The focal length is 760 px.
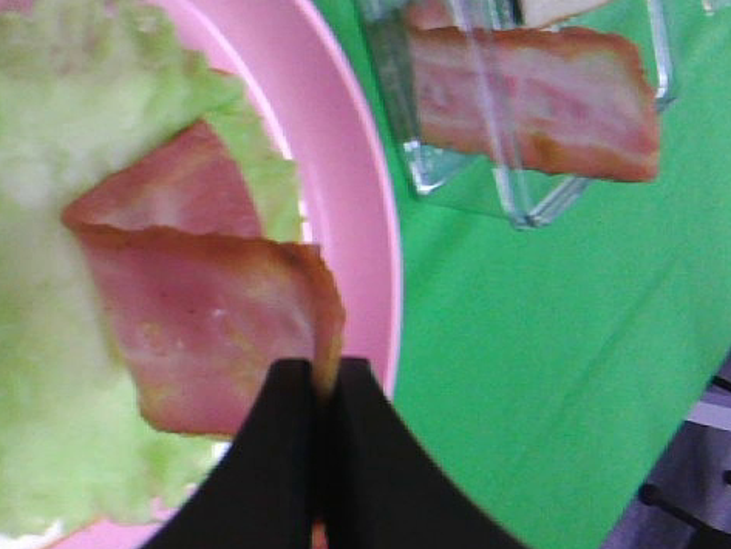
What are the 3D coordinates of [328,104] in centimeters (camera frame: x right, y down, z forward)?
(-1.0, -4.7, 20.7)

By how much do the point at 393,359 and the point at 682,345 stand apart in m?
0.318

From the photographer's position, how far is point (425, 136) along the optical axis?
0.875 feet

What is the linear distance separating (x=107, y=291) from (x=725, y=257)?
1.575 ft

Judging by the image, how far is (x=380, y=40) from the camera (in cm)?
25.4

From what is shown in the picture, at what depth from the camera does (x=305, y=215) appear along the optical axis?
22.4 centimetres

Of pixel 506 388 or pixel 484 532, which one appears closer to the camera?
pixel 484 532

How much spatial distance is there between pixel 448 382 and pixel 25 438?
188 millimetres

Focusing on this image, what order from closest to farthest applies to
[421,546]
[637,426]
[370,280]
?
[421,546]
[370,280]
[637,426]

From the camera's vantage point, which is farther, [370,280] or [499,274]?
[499,274]

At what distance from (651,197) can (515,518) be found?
19.6cm

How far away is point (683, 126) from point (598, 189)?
0.370 feet

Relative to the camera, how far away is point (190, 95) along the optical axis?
17.5 centimetres

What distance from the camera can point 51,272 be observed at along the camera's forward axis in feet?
0.492

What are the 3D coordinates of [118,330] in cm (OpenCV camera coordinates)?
(-5.2, 1.2, 16.0)

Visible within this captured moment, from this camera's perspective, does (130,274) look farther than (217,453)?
No

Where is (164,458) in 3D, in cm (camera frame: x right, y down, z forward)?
(-4.7, 4.3, 18.1)

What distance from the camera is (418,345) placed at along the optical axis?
0.293m

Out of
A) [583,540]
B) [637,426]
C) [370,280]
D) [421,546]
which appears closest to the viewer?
[421,546]

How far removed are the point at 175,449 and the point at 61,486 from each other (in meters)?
0.028

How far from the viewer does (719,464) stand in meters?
2.767

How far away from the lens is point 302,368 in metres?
0.113

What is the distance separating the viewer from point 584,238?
1.260 ft
